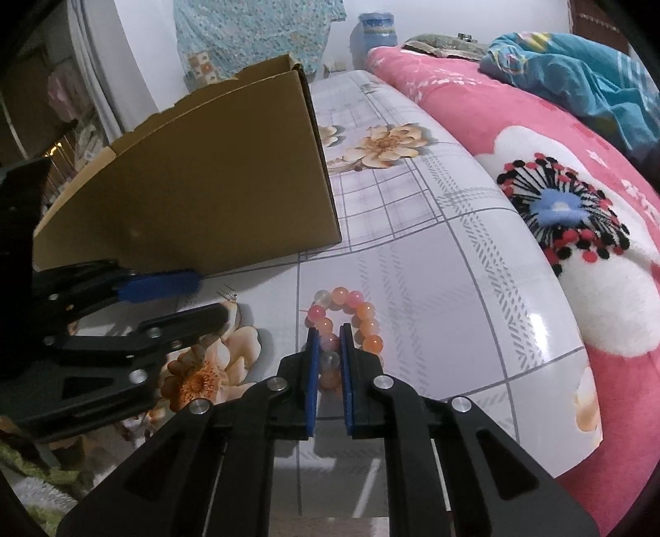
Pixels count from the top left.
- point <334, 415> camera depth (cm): 11
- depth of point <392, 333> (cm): 12
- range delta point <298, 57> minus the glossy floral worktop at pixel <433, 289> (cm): 129
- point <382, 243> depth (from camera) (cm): 16
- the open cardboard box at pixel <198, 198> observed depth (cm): 12
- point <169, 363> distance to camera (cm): 14
